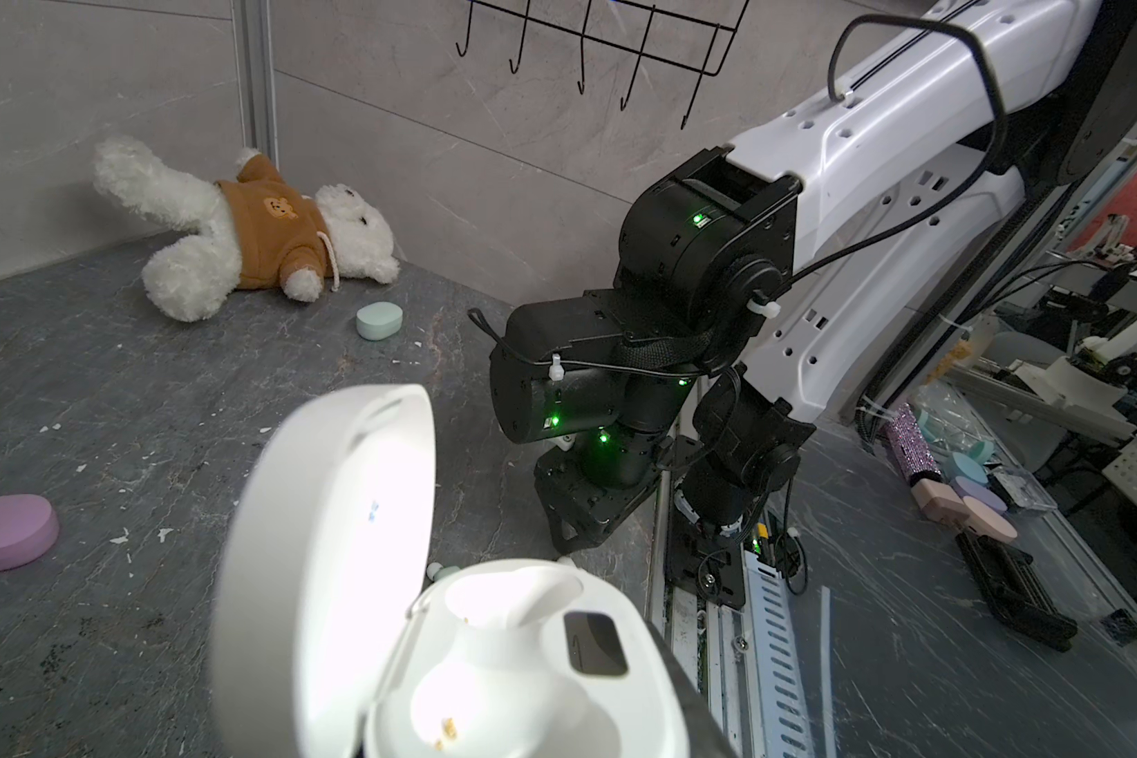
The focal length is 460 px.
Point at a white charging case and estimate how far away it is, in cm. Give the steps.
Position in the image: (497, 686)
Opposite edges: (214, 608), (631, 605)
Size in pixels = √((631 − 214)² + (608 − 605)²) = 417 px
Actual size ≈ 6.3 cm
Depth = focal length × actual size ÷ size in pixels = 460 × 6.3 ÷ 417 = 6.9 cm
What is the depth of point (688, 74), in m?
0.562
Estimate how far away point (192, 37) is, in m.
0.609
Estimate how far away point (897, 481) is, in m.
0.623
